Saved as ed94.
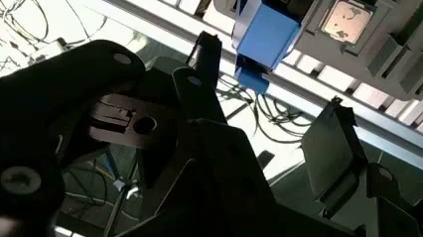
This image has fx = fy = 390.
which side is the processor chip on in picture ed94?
right

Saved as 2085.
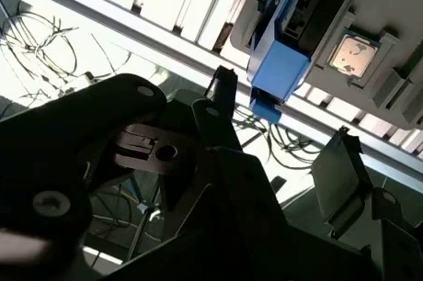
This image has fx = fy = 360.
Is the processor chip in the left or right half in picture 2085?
right

